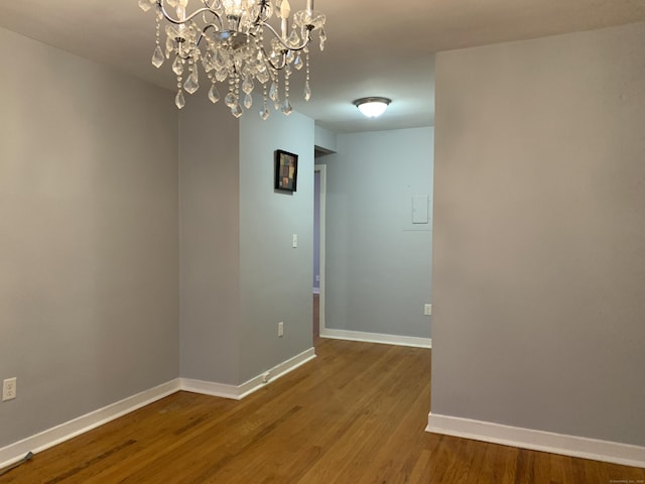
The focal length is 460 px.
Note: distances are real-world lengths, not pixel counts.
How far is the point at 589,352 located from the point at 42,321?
3.08m

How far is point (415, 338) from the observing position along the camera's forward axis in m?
4.95

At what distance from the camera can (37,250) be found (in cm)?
262

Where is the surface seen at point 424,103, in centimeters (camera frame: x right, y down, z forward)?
(86, -117, 388)

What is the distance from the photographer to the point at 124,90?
312cm

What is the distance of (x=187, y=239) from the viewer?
3611 millimetres

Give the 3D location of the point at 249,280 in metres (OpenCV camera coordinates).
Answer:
(-0.56, 0.30, 3.56)

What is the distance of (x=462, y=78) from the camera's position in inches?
110

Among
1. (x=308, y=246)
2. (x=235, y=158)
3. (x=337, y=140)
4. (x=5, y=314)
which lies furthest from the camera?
(x=337, y=140)

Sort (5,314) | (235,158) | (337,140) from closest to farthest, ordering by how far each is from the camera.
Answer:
(5,314) → (235,158) → (337,140)

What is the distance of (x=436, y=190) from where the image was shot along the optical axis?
2867 millimetres

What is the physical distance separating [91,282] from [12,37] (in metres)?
1.44

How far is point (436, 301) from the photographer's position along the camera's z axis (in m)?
2.89

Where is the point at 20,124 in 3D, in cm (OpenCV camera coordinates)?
(-165, -64, 253)

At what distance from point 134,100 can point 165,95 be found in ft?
1.01

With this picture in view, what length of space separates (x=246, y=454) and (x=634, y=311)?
2254 millimetres

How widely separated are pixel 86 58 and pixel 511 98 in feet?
8.48

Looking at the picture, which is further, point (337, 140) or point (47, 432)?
point (337, 140)

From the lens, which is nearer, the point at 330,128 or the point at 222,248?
the point at 222,248

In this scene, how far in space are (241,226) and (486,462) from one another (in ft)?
7.24

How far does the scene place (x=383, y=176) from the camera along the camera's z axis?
200 inches

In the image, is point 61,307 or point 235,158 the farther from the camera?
point 235,158

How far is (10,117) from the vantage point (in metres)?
2.48
